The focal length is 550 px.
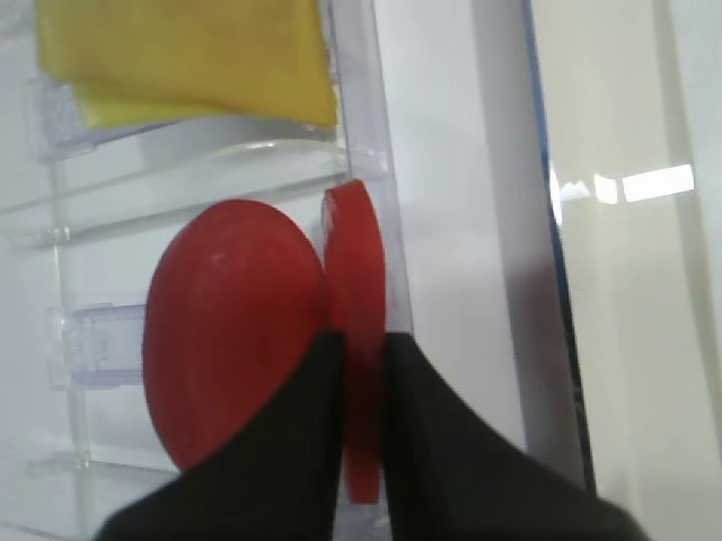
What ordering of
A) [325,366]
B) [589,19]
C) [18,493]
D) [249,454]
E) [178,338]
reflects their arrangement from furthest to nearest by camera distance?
[18,493]
[589,19]
[178,338]
[325,366]
[249,454]

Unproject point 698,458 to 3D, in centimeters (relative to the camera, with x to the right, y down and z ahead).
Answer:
(9.0, 5.7, 14.8)

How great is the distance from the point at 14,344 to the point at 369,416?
0.26 m

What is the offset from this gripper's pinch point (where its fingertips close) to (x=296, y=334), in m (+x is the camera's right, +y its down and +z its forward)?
(-0.021, -0.001, 0.048)

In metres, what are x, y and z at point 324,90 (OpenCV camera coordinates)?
(-0.013, -0.052, 0.188)

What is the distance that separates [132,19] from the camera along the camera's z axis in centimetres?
13.8

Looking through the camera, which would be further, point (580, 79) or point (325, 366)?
point (580, 79)

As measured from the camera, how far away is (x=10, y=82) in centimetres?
28.7

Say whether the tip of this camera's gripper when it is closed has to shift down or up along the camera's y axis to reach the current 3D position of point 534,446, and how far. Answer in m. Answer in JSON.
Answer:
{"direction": "down", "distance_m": 0.034}

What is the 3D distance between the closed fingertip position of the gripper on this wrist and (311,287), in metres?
0.06

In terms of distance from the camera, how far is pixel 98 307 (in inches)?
10.21

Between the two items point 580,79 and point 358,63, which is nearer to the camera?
point 580,79

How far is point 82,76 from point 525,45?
124 millimetres

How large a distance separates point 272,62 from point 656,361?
14.1 cm

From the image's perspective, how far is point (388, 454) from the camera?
0.10 metres

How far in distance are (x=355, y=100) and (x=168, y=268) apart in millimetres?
94

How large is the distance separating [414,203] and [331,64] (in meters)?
0.06

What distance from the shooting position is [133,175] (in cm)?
24.8

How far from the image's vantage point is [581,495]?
0.201 ft

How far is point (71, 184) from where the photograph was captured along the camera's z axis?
0.27 meters

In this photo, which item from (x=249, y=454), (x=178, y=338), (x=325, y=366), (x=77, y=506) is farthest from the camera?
(x=77, y=506)

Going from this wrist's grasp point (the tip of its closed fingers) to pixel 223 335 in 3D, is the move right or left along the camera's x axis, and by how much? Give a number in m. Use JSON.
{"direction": "left", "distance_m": 0.037}

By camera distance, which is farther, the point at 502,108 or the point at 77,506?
the point at 77,506

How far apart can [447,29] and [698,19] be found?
0.233 ft

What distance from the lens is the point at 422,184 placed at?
18.6cm

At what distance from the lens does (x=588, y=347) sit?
0.525ft

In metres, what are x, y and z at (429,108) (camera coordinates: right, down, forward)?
(0.022, -0.045, 0.184)
